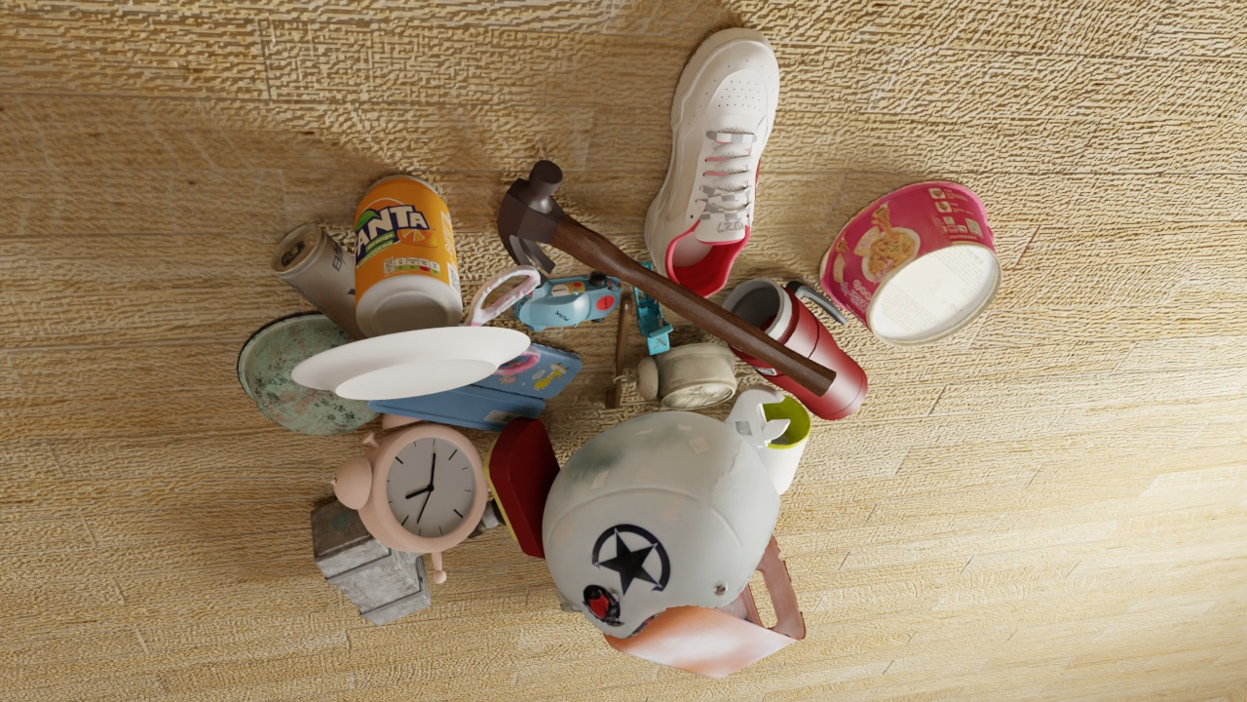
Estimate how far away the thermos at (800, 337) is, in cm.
94.8
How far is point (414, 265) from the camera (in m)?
0.676
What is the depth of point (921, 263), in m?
0.868
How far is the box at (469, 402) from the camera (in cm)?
88.8
